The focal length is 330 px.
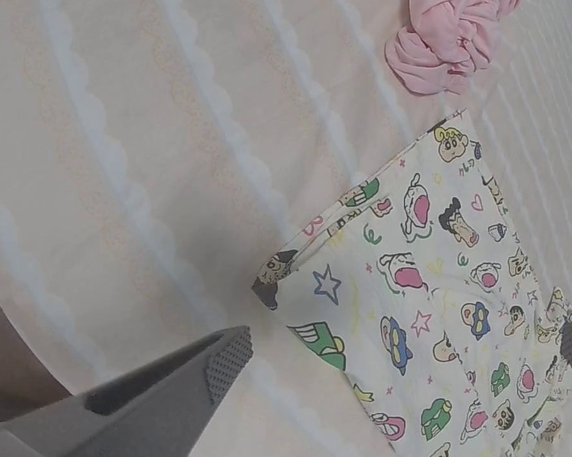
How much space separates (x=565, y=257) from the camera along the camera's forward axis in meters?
0.467

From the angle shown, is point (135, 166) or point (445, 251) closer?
point (135, 166)

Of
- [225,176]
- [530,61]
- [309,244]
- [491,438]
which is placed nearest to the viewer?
[225,176]

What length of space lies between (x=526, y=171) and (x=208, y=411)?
50.9 cm

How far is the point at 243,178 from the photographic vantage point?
0.233 metres

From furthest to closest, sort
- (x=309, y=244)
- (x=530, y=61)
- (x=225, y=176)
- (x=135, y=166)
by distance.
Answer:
(x=530, y=61)
(x=309, y=244)
(x=225, y=176)
(x=135, y=166)

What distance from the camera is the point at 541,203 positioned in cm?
42.6

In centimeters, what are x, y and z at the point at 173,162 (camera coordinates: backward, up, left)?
(-21.4, 4.0, 7.3)

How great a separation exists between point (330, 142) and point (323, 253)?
8.9 cm

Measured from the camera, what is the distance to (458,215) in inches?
12.79

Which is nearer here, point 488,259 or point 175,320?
point 175,320

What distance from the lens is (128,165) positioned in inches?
7.98

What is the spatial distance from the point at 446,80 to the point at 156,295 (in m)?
0.328

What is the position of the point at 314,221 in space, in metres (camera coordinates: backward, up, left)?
(-0.256, 0.006, -0.021)

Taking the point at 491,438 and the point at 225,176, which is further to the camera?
the point at 491,438

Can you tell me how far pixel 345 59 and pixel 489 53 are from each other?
19.5 cm

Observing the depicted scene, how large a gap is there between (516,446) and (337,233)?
43.7 centimetres

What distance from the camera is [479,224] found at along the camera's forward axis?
341 millimetres

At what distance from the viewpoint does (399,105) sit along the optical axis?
0.293 metres

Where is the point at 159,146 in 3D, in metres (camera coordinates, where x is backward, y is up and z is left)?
(-0.210, 0.048, 0.081)

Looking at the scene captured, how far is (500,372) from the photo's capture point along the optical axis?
365 millimetres

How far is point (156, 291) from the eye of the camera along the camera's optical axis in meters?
0.211

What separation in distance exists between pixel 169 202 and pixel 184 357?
0.476 ft
